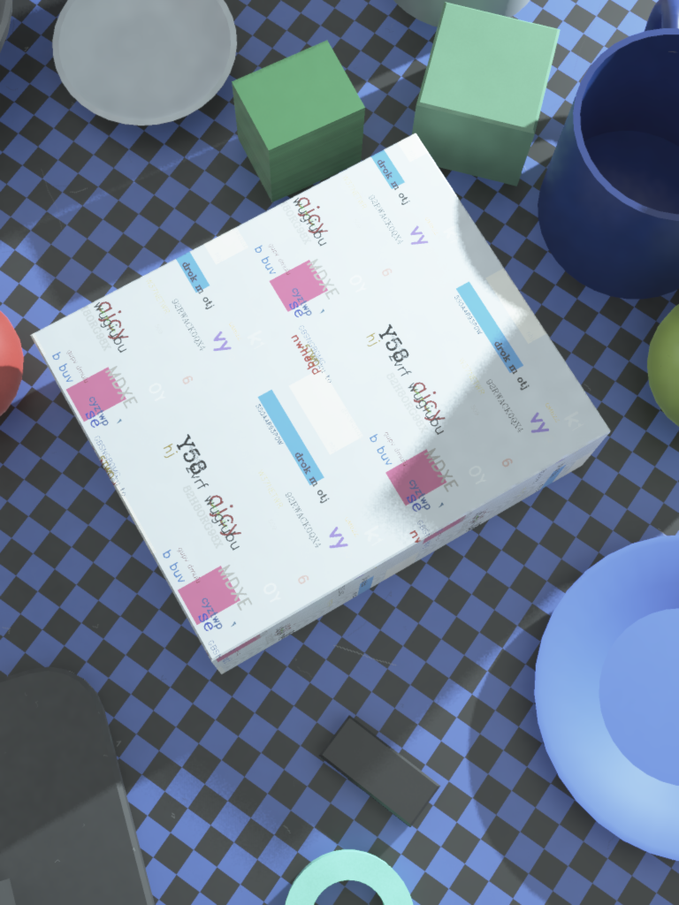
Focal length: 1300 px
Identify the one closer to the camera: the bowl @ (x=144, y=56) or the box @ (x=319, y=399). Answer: box
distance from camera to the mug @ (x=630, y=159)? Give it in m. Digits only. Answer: 0.642
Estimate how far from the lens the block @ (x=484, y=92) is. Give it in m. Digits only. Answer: 0.592
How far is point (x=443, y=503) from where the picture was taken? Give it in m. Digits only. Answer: 0.537
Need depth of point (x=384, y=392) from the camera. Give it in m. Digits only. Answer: 0.548
